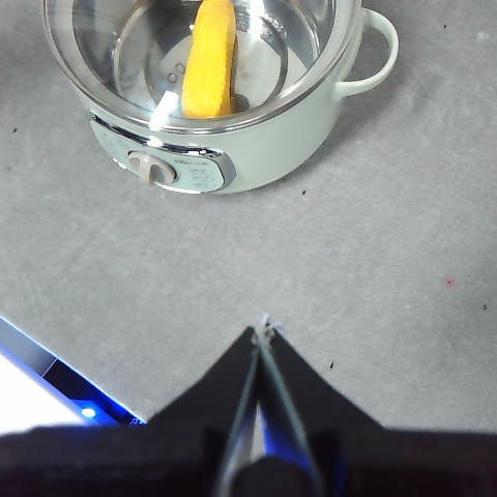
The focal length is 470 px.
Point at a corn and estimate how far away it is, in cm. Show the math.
Pixel: (210, 58)
Edges: (187, 57), (233, 60)
Span in the image = sqrt((233 - 187)^2 + (60 - 57)^2) = 46 px
Physical span ≈ 3.8 cm
Depth = focal length * physical span / span in the image = 470 * 3.8 / 46 = 38.8 cm
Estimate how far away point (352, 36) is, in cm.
34.6
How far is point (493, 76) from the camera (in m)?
0.48
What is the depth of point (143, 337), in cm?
42.3
